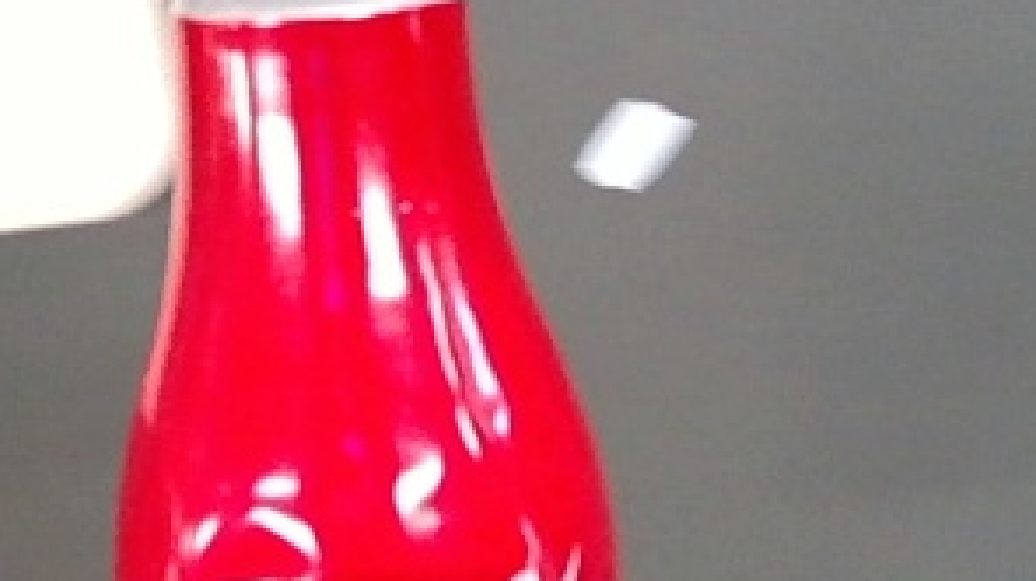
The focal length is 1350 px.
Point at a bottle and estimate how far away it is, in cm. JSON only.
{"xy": [365, 568], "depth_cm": 11.3}
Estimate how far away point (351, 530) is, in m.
0.113
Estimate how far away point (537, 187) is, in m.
0.434
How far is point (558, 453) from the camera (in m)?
0.123
